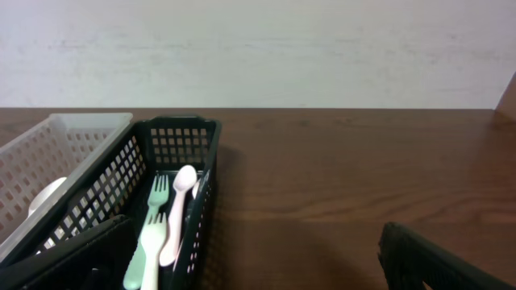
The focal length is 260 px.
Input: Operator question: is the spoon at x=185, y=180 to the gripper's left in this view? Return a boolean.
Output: true
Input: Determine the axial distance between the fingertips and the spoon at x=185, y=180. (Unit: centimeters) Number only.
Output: 22.9
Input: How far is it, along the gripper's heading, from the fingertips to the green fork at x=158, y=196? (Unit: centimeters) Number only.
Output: 20.8
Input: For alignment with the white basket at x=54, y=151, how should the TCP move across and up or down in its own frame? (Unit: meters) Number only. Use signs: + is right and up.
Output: -0.280, -0.088
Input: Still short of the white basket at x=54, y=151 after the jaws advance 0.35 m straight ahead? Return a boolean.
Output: false
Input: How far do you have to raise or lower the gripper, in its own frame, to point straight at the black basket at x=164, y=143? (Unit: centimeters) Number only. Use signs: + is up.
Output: -8.3
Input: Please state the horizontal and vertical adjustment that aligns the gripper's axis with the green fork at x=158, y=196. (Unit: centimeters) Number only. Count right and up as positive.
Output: -12.8, -13.3
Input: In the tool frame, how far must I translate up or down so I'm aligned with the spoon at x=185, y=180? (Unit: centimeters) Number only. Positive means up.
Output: -12.0
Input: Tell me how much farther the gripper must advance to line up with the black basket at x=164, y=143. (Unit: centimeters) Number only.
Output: 26.6
